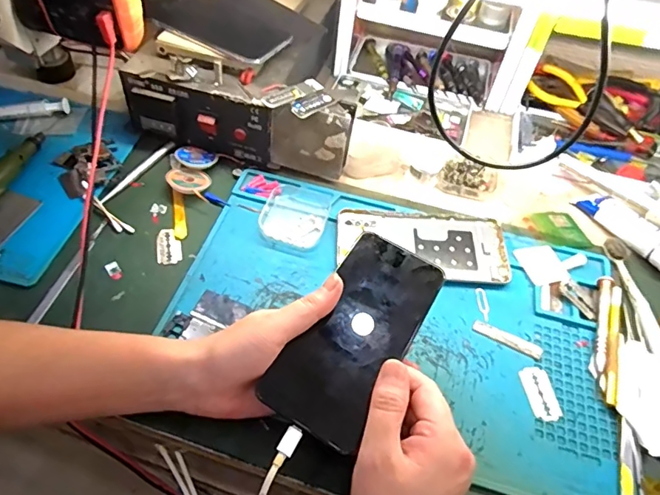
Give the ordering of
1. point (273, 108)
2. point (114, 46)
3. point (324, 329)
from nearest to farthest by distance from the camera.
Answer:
point (324, 329)
point (114, 46)
point (273, 108)

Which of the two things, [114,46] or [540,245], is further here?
[540,245]

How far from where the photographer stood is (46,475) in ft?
3.193

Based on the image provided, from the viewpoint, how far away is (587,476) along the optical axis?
36.2 cm

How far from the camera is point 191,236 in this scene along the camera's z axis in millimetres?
465

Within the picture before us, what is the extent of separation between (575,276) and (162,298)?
0.383 meters

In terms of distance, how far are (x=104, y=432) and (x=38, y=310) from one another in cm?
15.8

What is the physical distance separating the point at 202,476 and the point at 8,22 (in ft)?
1.605

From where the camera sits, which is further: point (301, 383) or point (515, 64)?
point (515, 64)

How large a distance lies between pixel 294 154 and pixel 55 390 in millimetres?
324

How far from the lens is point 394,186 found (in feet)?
1.797

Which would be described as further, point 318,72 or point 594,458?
point 318,72

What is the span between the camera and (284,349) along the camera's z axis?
1.077 ft

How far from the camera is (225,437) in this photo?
348 mm

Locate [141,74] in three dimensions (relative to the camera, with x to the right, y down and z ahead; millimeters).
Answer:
(-193, -176, 481)

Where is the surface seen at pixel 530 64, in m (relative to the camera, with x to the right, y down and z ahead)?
(0.236, -0.217, 0.593)

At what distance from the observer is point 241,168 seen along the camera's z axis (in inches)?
20.72

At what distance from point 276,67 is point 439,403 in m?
0.374

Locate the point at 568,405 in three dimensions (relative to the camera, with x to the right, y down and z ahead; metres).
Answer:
(0.187, 0.125, 0.396)

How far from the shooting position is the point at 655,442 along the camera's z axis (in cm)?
38.0

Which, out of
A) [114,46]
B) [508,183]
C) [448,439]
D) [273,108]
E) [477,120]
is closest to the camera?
[448,439]

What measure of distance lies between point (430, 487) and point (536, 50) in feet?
1.661

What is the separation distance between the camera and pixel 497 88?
2.022ft
